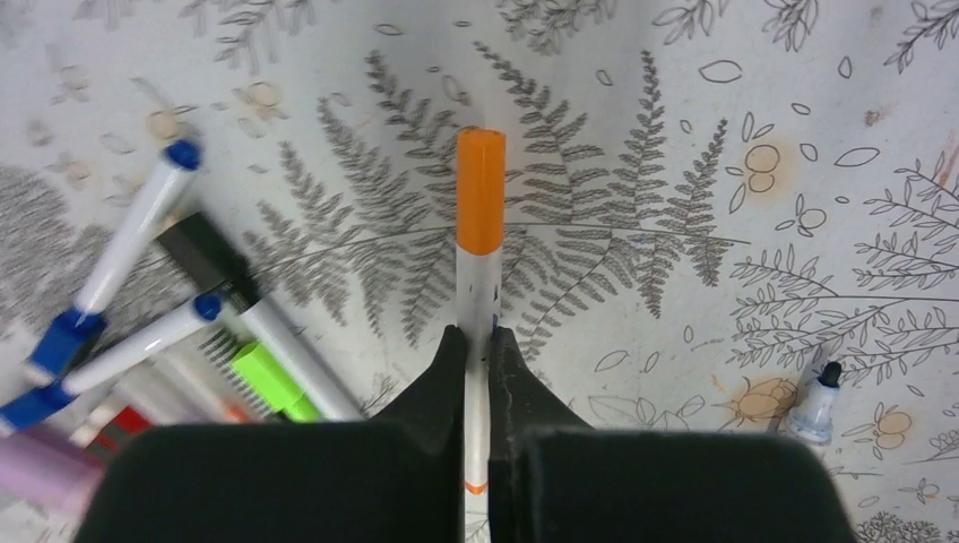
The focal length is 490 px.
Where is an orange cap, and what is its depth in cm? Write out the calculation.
Position in the image: (481, 144)
Opposite edges: (457, 192), (503, 192)
Apparent size = 503 - 457 = 46 px
True size ~ 1.2 cm
Distance from the camera = focal length * true size / apparent size = 490 * 1.2 / 46 = 12.8 cm
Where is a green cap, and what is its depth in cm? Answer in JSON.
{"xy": [258, 368], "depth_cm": 16.4}
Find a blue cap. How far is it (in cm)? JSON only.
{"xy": [184, 152], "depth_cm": 14.1}
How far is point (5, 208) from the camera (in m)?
0.16
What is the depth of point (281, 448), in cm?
3.3
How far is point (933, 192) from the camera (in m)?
0.13
